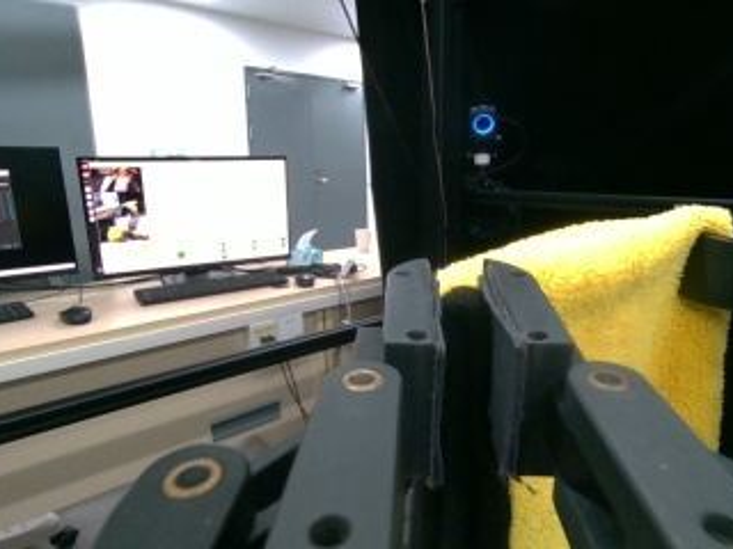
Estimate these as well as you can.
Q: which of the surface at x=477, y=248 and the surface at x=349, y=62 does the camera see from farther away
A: The surface at x=349, y=62.
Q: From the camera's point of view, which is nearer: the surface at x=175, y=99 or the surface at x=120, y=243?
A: The surface at x=120, y=243.
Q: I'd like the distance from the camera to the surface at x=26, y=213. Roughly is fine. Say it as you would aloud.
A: One hundred forty-four centimetres.
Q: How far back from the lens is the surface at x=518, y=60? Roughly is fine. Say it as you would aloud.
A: One hundred twenty-three centimetres.
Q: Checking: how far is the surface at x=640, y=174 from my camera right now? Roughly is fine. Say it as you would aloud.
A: One hundred five centimetres.
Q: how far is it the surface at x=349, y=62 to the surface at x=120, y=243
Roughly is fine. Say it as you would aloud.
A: Three hundred forty-six centimetres.
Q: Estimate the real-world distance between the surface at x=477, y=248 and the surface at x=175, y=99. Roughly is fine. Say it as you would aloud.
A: Two hundred sixty-two centimetres.
